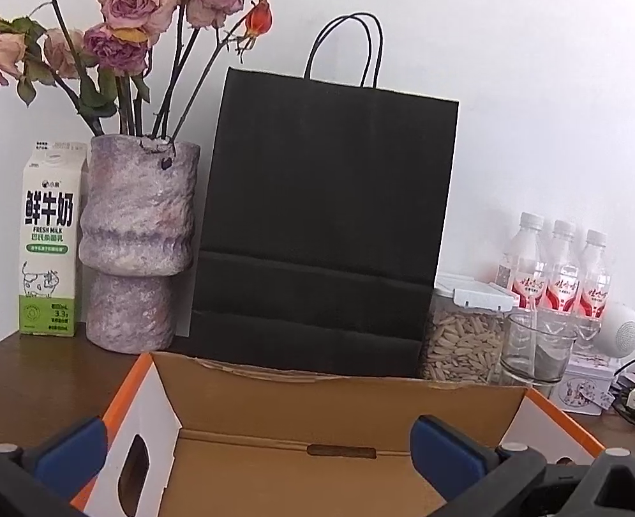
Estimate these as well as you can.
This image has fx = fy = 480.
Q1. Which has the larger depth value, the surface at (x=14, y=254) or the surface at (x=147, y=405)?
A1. It would be the surface at (x=14, y=254).

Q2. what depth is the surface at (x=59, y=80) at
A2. Around 42.6 centimetres.

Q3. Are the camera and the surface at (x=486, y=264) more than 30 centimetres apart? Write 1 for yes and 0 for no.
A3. 1

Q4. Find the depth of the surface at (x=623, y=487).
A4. Looks like 7.6 centimetres.

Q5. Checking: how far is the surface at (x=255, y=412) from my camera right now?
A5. 35.3 centimetres from the camera.

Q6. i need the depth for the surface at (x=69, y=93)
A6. It's about 43.4 centimetres away.

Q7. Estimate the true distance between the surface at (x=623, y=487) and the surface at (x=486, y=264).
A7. I'd say 57.6 centimetres.

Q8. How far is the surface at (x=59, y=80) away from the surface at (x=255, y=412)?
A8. My estimate is 38.9 centimetres.

